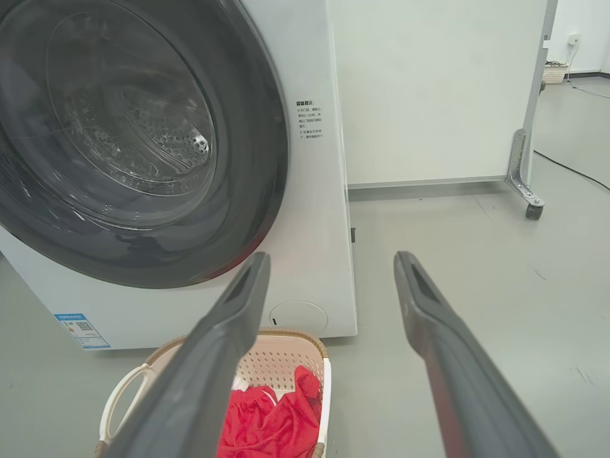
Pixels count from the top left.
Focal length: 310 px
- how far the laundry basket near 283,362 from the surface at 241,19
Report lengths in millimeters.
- 469 millimeters
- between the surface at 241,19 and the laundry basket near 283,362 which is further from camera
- The laundry basket near 283,362
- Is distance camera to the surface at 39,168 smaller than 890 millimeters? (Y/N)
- Y
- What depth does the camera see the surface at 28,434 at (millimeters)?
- 594 millimeters
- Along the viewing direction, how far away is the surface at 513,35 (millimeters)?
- 810 millimeters
